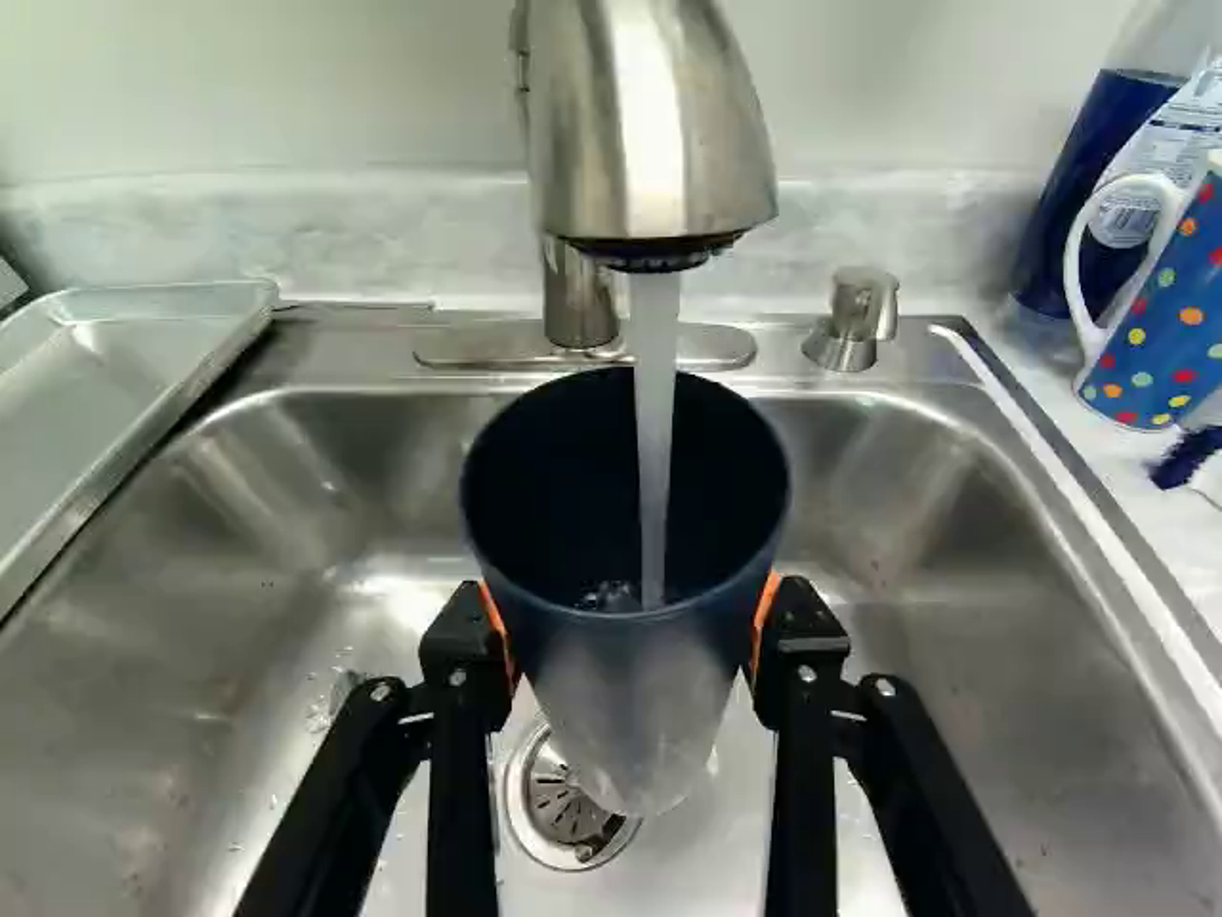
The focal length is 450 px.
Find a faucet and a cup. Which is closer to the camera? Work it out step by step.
Faucet: at (652, 170), depth ~ 8.3 cm
Cup: at (545, 501), depth ~ 15.2 cm
Depths: 8.3 < 15.2
Answer: faucet
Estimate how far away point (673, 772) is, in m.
0.148
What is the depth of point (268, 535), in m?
0.347
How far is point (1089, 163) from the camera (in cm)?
26.4
